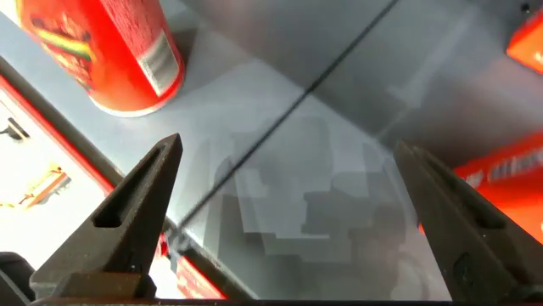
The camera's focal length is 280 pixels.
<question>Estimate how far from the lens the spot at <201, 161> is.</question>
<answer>Approx. 18.5 cm.</answer>
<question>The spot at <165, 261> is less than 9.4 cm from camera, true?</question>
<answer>Nope.</answer>
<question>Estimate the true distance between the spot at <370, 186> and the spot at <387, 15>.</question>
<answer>Approx. 16.8 cm.</answer>
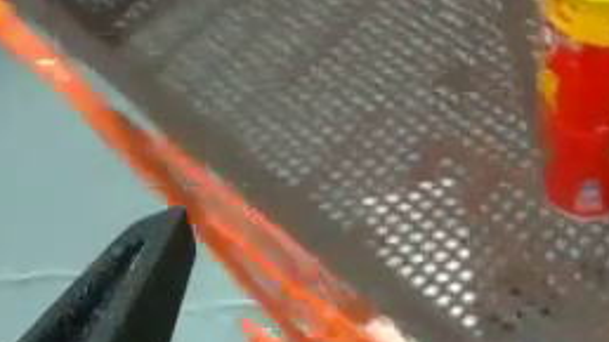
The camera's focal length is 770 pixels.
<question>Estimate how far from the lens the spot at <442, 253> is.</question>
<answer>Approx. 52.3 cm.</answer>
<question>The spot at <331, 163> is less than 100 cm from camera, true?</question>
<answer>Yep.</answer>
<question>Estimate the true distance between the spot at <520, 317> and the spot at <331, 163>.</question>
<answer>Approx. 18.3 cm.</answer>
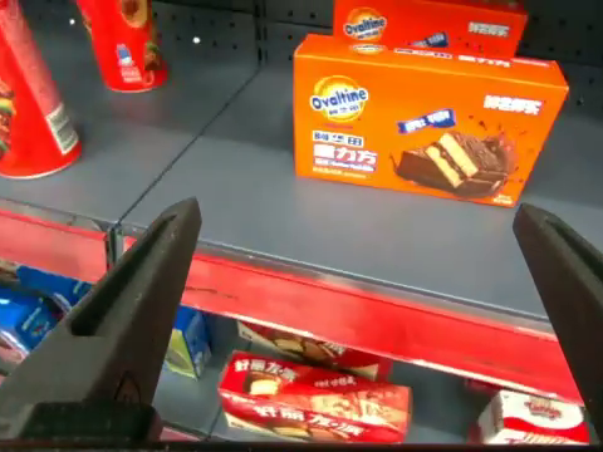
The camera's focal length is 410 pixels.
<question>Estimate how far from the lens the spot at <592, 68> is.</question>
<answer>Approx. 40.8 cm.</answer>
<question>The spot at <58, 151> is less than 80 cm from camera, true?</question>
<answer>Yep.</answer>
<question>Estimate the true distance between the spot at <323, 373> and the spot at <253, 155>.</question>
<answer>Approx. 31.6 cm.</answer>
